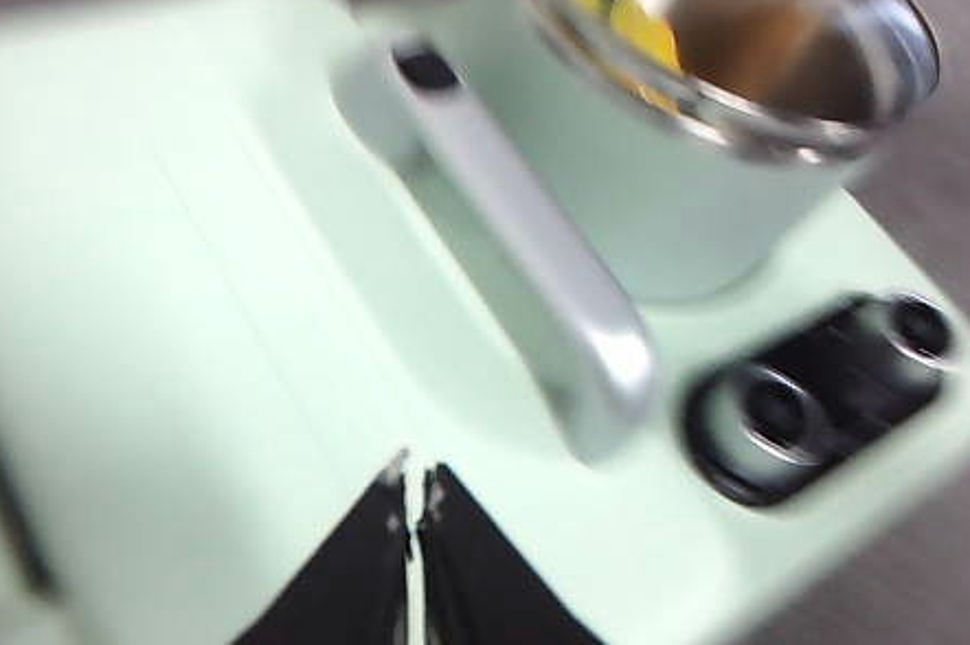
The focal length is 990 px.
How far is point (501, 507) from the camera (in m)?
0.268
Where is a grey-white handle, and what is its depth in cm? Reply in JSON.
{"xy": [402, 95], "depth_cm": 29.7}
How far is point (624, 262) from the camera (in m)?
0.346
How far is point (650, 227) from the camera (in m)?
0.331
